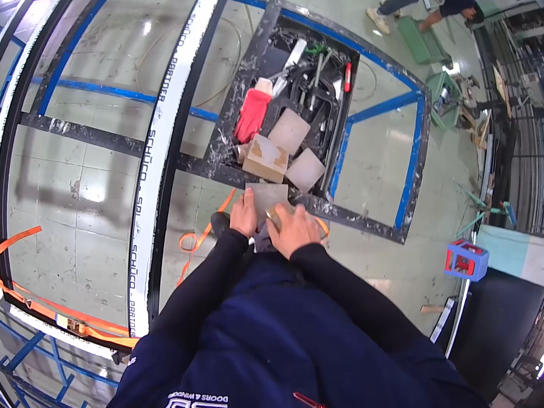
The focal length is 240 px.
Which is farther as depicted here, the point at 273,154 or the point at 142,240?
the point at 273,154

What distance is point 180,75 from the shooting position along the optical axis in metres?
0.45

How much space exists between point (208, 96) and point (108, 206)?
87.8 centimetres

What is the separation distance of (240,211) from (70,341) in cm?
66.4

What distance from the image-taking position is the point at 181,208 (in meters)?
1.26

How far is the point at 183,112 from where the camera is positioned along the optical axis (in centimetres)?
47.6

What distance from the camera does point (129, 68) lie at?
1102 millimetres

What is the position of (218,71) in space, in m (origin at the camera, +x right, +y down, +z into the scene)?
(-0.307, -0.803, 1.228)

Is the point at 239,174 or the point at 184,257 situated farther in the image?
the point at 184,257

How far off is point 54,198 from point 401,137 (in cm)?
255.0

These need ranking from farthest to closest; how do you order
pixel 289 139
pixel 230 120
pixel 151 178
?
1. pixel 289 139
2. pixel 230 120
3. pixel 151 178

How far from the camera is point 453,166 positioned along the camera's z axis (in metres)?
1.86

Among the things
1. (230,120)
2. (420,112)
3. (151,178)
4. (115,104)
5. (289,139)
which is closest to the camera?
(151,178)

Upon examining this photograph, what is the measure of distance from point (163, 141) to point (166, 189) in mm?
110

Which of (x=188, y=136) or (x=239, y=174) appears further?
(x=188, y=136)

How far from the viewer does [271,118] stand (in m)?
0.62

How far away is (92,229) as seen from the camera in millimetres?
1136

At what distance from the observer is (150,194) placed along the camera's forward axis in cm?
46.1

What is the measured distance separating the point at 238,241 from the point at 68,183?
135.7 cm

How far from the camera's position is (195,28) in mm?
444

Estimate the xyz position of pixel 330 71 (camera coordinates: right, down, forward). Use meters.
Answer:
(0.200, -0.439, 0.673)

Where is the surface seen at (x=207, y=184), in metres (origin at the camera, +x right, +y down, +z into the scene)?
(-0.363, -0.110, 1.294)

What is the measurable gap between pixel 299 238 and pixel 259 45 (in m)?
0.52
